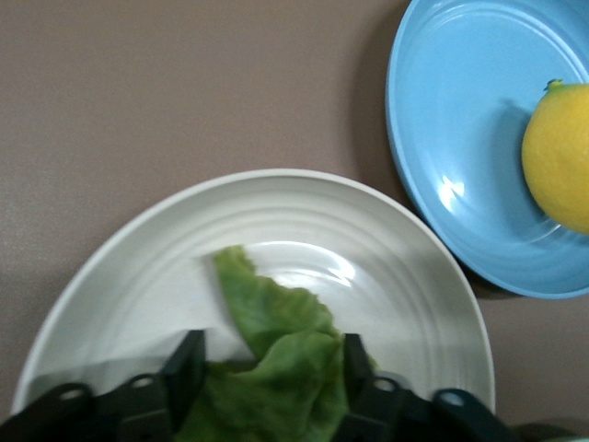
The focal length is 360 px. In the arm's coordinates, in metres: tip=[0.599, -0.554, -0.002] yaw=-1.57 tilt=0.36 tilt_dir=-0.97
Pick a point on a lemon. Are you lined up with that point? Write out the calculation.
Lemon: pixel (560, 157)
Spot straight below the gripper: (275, 359)
Gap right in the image ≈ 0.143 m
Gap up in the image ≈ 0.095 m
Image right, in the arm's axes = (cos(yaw), sin(yaw)) = (cos(-1.57), sin(-1.57)) = (0.001, -1.000)
Image up, in the arm's axes = (-sin(yaw), cos(yaw)) = (1.000, 0.001)
Move = gap right × image right + gap up × image up = 0.143 × (0.001, -1.000) + 0.095 × (1.000, 0.001) = (0.095, -0.143) m
Target = tip + move = (0.599, -0.554) + (0.095, -0.143) = (0.694, -0.697) m
Distance to move = √(0.095² + (-0.143)²) = 0.172 m
Lined up (within 0.02 m)? 0.172 ≥ 0.02, so no
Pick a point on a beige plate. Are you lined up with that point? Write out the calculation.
Beige plate: pixel (387, 240)
Spot straight below the gripper: (275, 359)
Gap right in the image ≈ 0.050 m
Gap up in the image ≈ 0.054 m
Image right, in the arm's axes = (cos(yaw), sin(yaw)) = (cos(-1.57), sin(-1.57)) = (0.001, -1.000)
Image up, in the arm's axes = (-sin(yaw), cos(yaw)) = (1.000, 0.001)
Move = gap right × image right + gap up × image up = 0.050 × (0.001, -1.000) + 0.054 × (1.000, 0.001) = (0.054, -0.050) m
Target = tip + move = (0.599, -0.554) + (0.054, -0.050) = (0.653, -0.604) m
Distance to move = √(0.054² + (-0.050)²) = 0.074 m
Lined up (within 0.02 m)? 0.074 ≥ 0.02, so no
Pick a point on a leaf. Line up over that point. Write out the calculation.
Leaf: pixel (276, 318)
Spot straight below the gripper: (275, 359)
Gap right in the image ≈ -0.003 m
Gap up in the image ≈ 0.022 m
Image right, in the arm's axes = (cos(yaw), sin(yaw)) = (cos(-1.57), sin(-1.57)) = (0.001, -1.000)
Image up, in the arm's axes = (-sin(yaw), cos(yaw)) = (1.000, 0.001)
Move = gap right × image right + gap up × image up = -0.003 × (0.001, -1.000) + 0.022 × (1.000, 0.001) = (0.022, 0.003) m
Target = tip + move = (0.599, -0.554) + (0.022, 0.003) = (0.621, -0.551) m
Distance to move = √(0.022² + 0.003²) = 0.022 m
Lined up before moving (within 0.02 m)? 0.022 ≥ 0.02, so no
